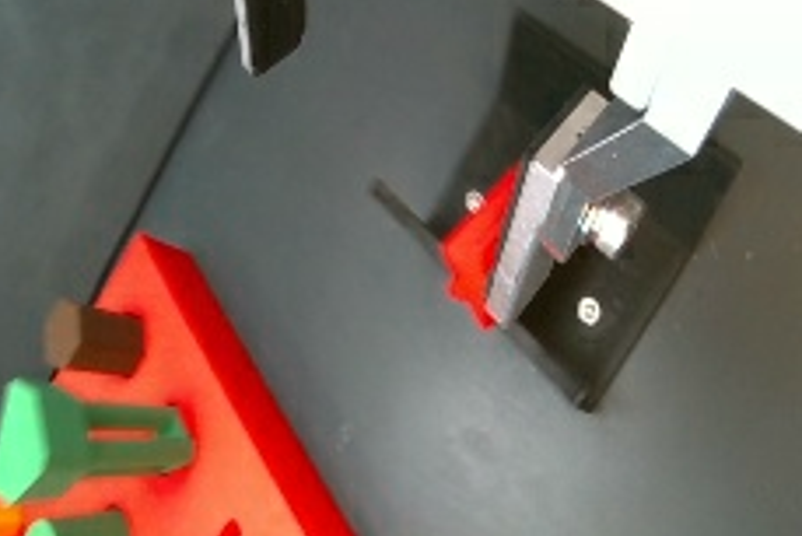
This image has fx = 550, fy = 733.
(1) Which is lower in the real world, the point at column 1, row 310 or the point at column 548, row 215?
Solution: The point at column 1, row 310
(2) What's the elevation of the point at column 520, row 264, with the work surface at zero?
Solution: 19.1 centimeters
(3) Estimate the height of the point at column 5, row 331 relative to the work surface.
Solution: 4.0 centimeters
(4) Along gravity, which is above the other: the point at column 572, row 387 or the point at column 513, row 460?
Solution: The point at column 572, row 387
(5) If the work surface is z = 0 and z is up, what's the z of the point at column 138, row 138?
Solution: 2.4 centimeters
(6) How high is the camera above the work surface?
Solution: 30.9 centimeters
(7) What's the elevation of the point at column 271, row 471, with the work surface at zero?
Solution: 4.6 centimeters
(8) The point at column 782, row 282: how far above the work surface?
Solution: 0.0 centimeters
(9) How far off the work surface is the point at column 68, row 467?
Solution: 13.7 centimeters
